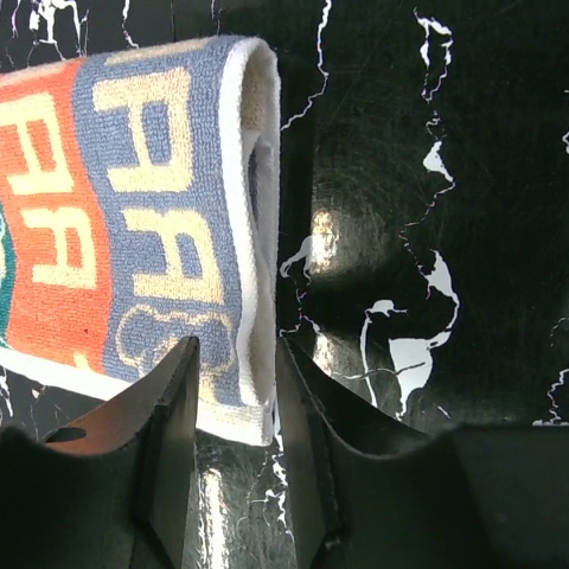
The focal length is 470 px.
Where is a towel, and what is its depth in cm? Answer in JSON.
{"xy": [69, 216], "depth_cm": 18.5}
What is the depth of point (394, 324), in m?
0.149
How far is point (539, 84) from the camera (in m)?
0.116
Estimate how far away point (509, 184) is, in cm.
12.4
